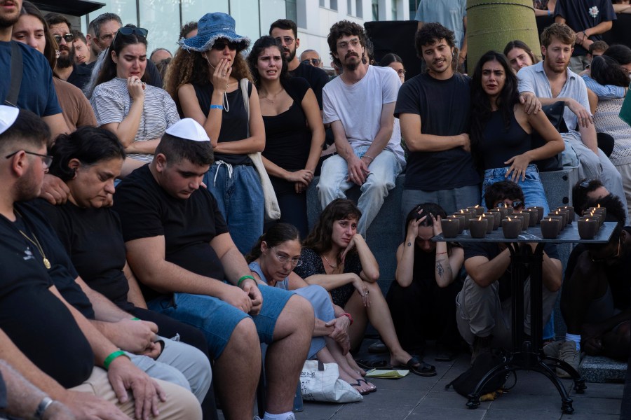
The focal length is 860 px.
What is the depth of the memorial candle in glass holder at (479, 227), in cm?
468.0
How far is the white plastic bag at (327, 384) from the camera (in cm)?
505.1
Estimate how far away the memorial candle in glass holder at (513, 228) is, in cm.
461.3
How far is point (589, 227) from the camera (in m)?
4.574
